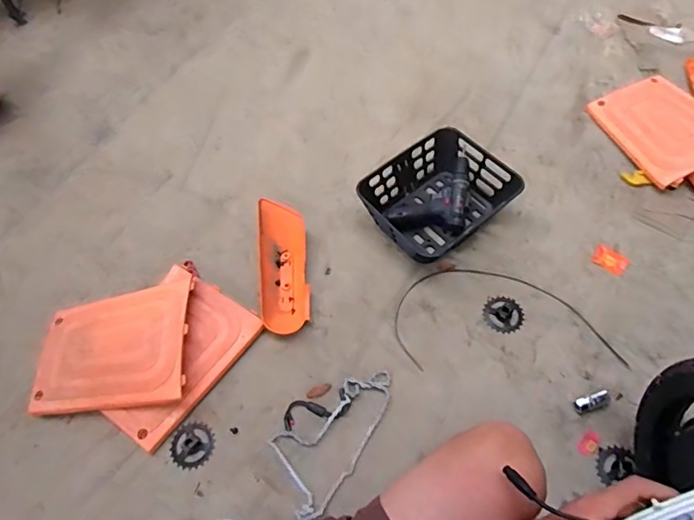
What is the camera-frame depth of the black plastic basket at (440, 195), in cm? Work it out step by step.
Edge pixels: (383, 232), (486, 150)
True size across the view ≈ 31.6 cm
Size in the image = √((486 - 383)² + (232 - 150)²) = 132 px
Focal length ≈ 470 px
Depth = focal length × true size / size in the image = 470 × 31.6 / 132 = 112.5 cm
